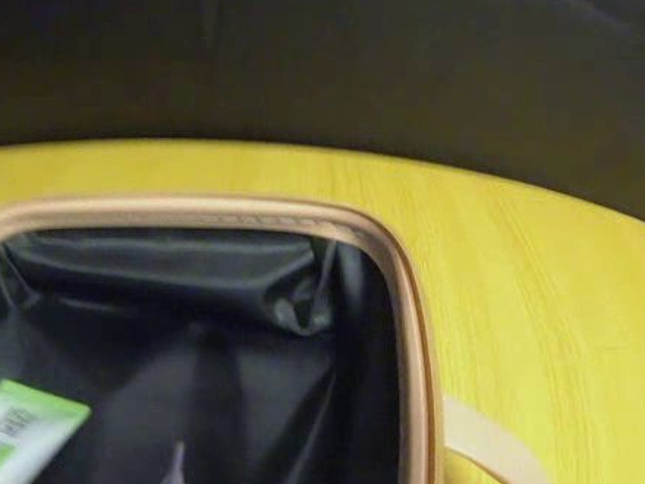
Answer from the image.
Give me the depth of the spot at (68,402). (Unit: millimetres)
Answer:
175 millimeters
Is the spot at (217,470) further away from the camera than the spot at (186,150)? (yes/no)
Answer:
No
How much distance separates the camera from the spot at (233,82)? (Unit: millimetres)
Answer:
354 millimeters
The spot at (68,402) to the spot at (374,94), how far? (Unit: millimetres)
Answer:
327 millimeters
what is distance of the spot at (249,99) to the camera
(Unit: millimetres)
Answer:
368 millimeters
